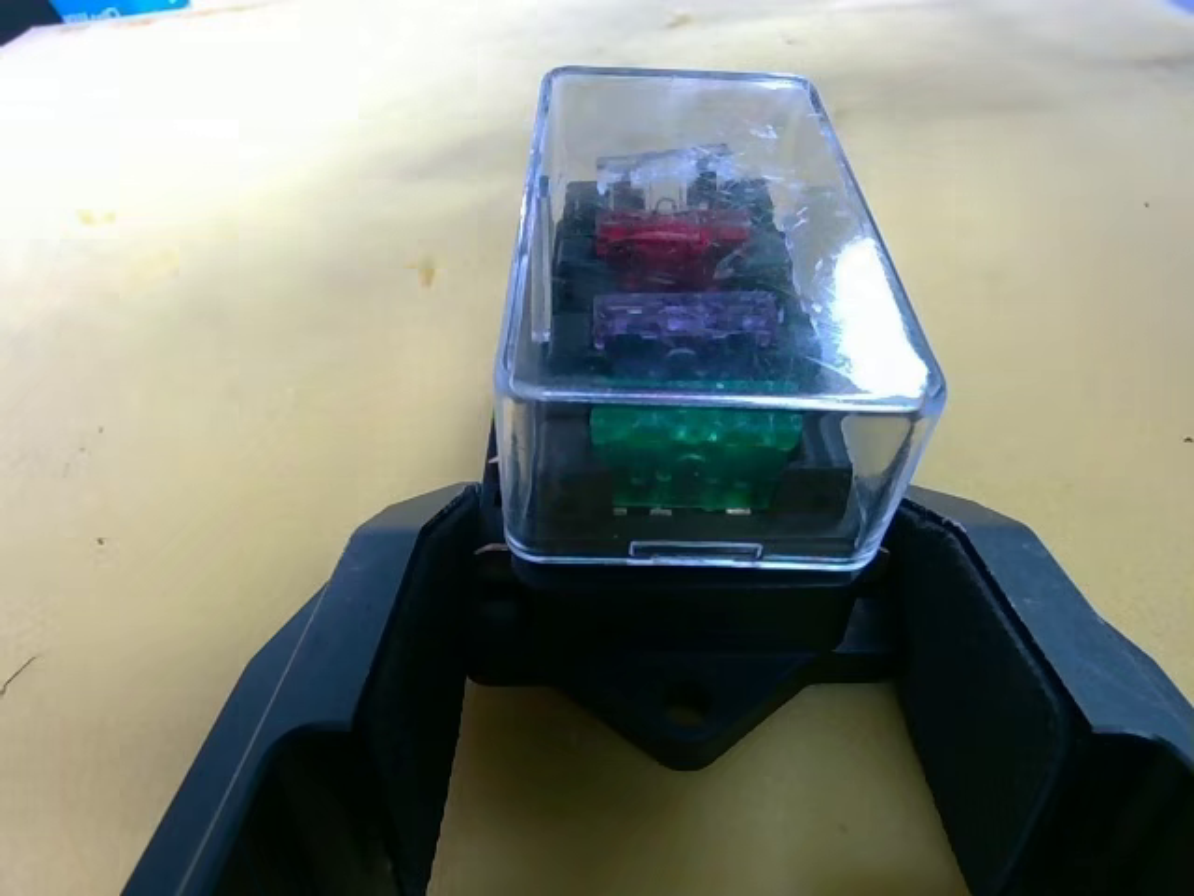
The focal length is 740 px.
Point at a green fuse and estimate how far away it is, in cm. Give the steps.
Pixel: (698, 458)
Edges: (598, 456), (789, 461)
Size in the image = sqrt((789 - 598)^2 + (461 - 456)^2) = 191 px
Real size: about 1.8 cm
Depth = focal length * real size / size in the image = 740 * 1.8 / 191 = 7.0 cm
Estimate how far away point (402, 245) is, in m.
0.185
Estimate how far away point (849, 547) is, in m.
0.075
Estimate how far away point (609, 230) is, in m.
0.089
